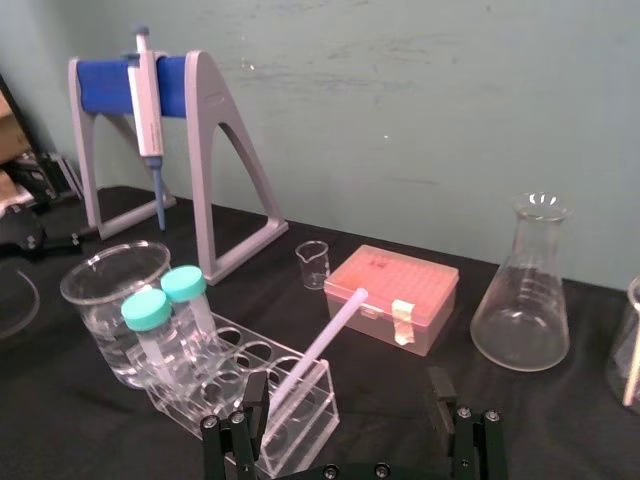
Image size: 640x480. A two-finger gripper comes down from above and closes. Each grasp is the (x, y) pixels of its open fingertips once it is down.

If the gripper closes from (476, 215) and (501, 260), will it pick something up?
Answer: No

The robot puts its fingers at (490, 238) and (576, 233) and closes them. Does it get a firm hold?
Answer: Yes

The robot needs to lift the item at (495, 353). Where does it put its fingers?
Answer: [[479, 238], [596, 244]]

